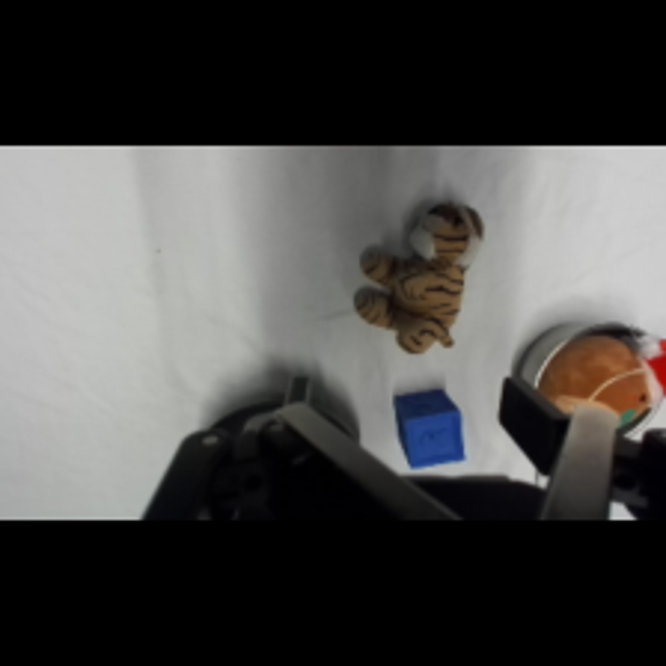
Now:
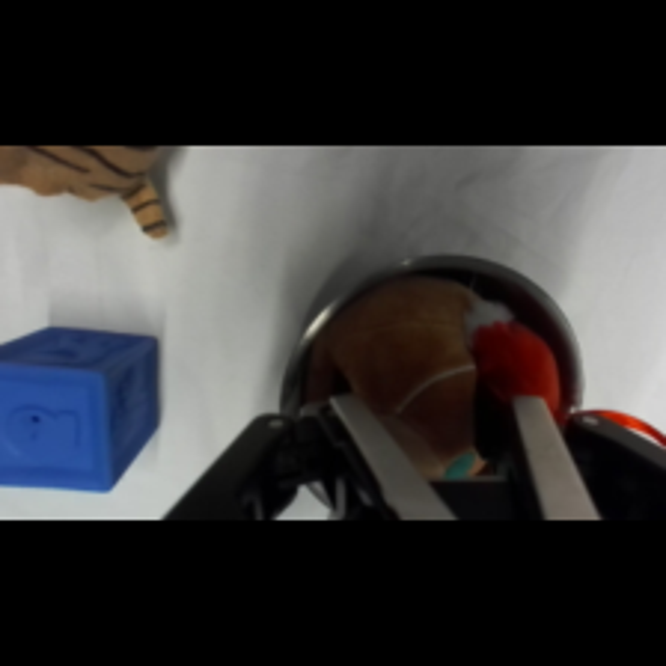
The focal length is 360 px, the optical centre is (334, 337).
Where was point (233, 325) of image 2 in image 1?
[475, 374]
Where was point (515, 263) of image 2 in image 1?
[607, 309]
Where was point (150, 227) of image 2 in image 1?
[446, 345]
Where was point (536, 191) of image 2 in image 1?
[611, 276]
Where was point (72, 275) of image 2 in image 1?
[402, 371]
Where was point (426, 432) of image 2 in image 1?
[606, 402]
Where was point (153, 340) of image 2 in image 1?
[441, 391]
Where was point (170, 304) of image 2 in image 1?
[446, 373]
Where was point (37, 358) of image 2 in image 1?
[422, 411]
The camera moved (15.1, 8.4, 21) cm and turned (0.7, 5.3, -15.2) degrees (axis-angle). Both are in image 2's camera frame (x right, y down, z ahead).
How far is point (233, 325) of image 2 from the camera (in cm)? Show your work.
Same point in image 1: (475, 374)
Lens distortion: small
With the camera's turn undone = (475, 374) rotated by (-0.7, -5.3, 15.2) degrees = (424, 408)
Shift in x = 424 − 233 = 191 px
Pixels from centre = 424 − 334 = 90 px
Depth = (focal length × move right − pixels from centre × move ahead) / shift = (360 × 15.1 − 90 × 21) / 191 = (5436 − 1890) / 191 = 3546 / 191 = 18.6 cm
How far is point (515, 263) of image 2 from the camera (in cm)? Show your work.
Same point in image 1: (607, 309)
Lens distortion: small
With the camera's turn undone = (607, 309) rotated by (-0.7, -5.3, 15.2) degrees = (556, 379)
Shift in y = 379 − 263 = 116 px
Pixels from centre = 379 − 337 = 42 px
Depth = (focal length × move down − pixels from centre × move ahead) / shift = (360 × 8.4 − 42 × 21) / 116 = (3024 − 882) / 116 = 2142 / 116 = 18.5 cm
